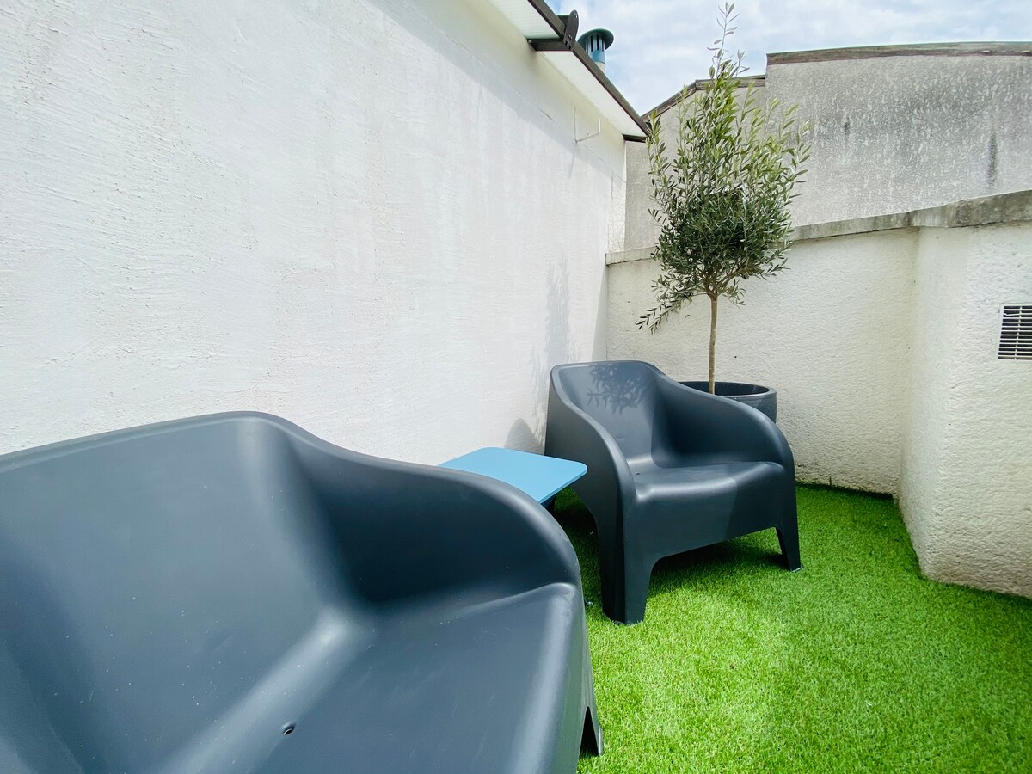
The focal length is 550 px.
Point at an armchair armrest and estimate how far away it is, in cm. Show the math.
Position in the image: (430, 527)
Edge pixels: (313, 490), (579, 571)
Apparent size = sqrt((579 - 313)**2 + (571 - 490)**2) = 278 px
Physical size ~ 52.6 cm
Depth = focal length * physical size / apparent size = 550 * 52.6 / 278 = 104.1 cm
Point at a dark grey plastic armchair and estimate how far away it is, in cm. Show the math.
Position in the image: (666, 470)
Edge pixels: (549, 398), (796, 551)
Apparent size = sqrt((796 - 549)**2 + (551 - 398)**2) = 291 px
Physical size ~ 89.2 cm
Depth = focal length * physical size / apparent size = 550 * 89.2 / 291 = 168.6 cm
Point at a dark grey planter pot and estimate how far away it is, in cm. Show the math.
Position in the image: (743, 394)
Edge pixels: (681, 382), (776, 403)
Apparent size = sqrt((776 - 681)**2 + (403 - 382)**2) = 97 px
Physical size ~ 37.8 cm
Depth = focal length * physical size / apparent size = 550 * 37.8 / 97 = 214.3 cm
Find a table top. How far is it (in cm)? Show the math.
Position in the image: (521, 469)
Edge pixels: (442, 463), (578, 478)
Apparent size = sqrt((578 - 442)**2 + (478 - 463)**2) = 137 px
Physical size ~ 38.5 cm
Depth = focal length * physical size / apparent size = 550 * 38.5 / 137 = 154.6 cm
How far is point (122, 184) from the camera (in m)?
1.003
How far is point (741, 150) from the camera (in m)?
2.068
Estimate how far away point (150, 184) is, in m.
1.035
